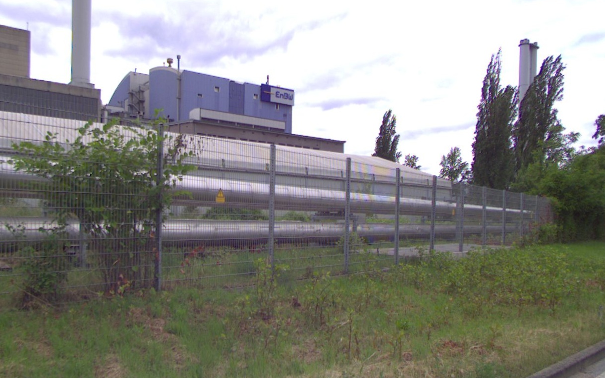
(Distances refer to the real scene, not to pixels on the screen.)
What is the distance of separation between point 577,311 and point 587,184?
84.0 feet

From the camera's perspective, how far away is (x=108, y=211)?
6572 millimetres

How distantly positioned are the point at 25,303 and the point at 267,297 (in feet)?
12.1

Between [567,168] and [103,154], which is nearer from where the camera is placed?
[103,154]

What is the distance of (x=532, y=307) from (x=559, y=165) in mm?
22216

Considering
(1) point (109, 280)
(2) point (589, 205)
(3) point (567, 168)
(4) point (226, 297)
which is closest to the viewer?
(1) point (109, 280)

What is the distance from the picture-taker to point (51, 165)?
6.19 metres

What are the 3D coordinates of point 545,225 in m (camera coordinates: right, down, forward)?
(11.73, 1.76, 25.74)

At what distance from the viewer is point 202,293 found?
6.79 metres

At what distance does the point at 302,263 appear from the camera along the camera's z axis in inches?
456

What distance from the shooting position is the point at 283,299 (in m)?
7.74

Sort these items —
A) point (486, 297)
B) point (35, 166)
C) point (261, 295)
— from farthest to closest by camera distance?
point (486, 297) > point (261, 295) > point (35, 166)

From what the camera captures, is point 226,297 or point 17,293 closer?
point 17,293

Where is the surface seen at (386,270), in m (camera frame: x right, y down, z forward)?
(2.00, 1.91, 12.16)

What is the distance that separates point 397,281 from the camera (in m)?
10.7

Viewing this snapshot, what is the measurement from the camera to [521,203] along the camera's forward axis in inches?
898

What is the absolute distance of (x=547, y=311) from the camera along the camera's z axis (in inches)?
343

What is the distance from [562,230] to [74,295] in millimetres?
28218

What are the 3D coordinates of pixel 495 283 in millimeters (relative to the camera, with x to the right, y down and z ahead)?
(4153, 2015, 11265)

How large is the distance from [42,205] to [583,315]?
7.71m

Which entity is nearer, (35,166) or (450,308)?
(35,166)

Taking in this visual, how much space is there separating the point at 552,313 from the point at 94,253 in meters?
7.27

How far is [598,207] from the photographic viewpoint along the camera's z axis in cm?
3222
